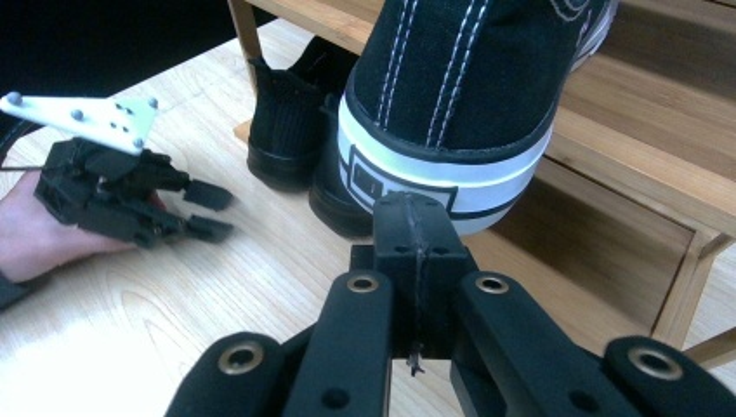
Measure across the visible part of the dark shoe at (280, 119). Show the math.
True size: about 14.0 cm
Edges: (259, 178), (309, 43)
Apparent size = sqrt((309 - 259)^2 + (178 - 43)^2) = 144 px
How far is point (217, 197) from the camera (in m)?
0.37
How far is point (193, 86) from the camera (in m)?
0.51
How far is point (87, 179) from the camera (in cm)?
27.5
